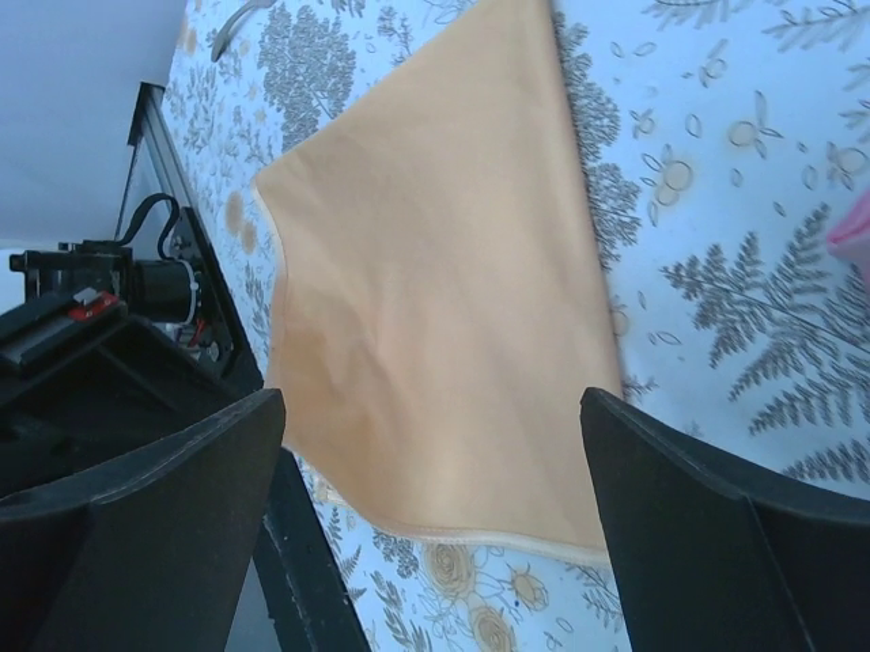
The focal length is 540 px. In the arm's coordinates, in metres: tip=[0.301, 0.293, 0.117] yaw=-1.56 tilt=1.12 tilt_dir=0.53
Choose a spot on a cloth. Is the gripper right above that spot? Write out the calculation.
Cloth: pixel (442, 329)
Going straight down, the gripper lands at: (610, 383)
Error right in the picture ≈ -0.096 m
Error up in the picture ≈ 0.024 m
Picture right, in the arm's axes = (cos(yaw), sin(yaw)) = (cos(-1.56), sin(-1.56)) = (0.011, -1.000)
Picture up, in the arm's axes = (-sin(yaw), cos(yaw)) = (1.000, 0.011)
Move = error right × picture right + error up × picture up = -0.096 × (0.011, -1.000) + 0.024 × (1.000, 0.011) = (0.023, 0.096) m
Target = tip + move = (0.301, 0.293) + (0.023, 0.096) = (0.324, 0.389) m
Length of the move = √(0.023² + 0.096²) = 0.099 m
Lined up (within 0.02 m)? 0.099 ≥ 0.02, so no
